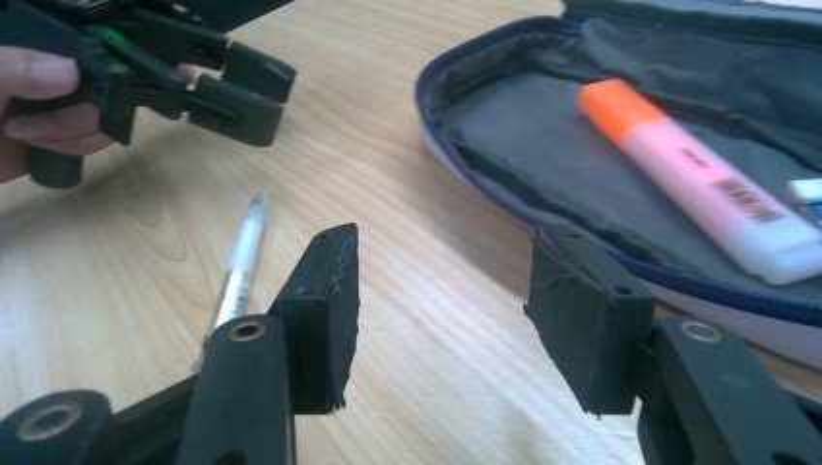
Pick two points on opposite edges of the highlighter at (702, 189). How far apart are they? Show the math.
Real size ≈ 12.0 cm
Endpoints: (578, 95), (814, 275)
Size in pixels = √((814 − 578)² + (275 − 95)²) = 297 px
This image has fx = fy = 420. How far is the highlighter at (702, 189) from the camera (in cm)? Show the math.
Depth = focal length × real size ÷ size in pixels = 420 × 12.0 ÷ 297 = 17.0 cm
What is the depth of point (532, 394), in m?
0.139
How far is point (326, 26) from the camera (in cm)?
37.8
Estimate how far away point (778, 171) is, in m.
0.173
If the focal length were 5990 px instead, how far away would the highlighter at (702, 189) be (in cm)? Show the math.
Depth = focal length × real size ÷ size in pixels = 5990 × 12.0 ÷ 297 = 242.0 cm
